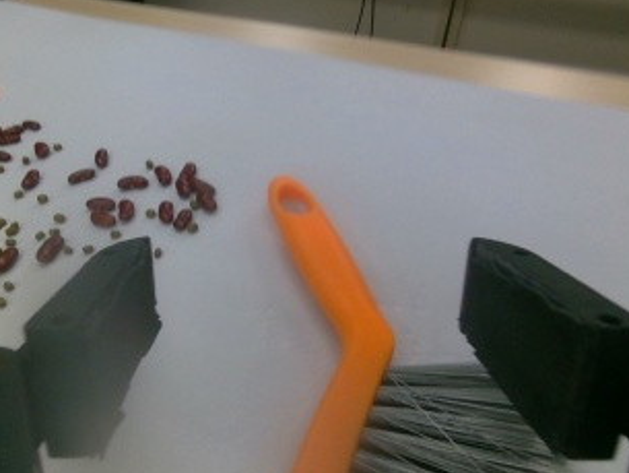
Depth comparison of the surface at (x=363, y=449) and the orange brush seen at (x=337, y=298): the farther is the orange brush seen at (x=337, y=298).
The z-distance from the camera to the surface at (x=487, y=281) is nine centimetres.
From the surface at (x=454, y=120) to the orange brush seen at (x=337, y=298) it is eighteen centimetres.
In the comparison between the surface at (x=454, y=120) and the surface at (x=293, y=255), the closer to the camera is the surface at (x=293, y=255).
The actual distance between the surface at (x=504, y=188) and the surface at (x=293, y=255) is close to thirteen centimetres.
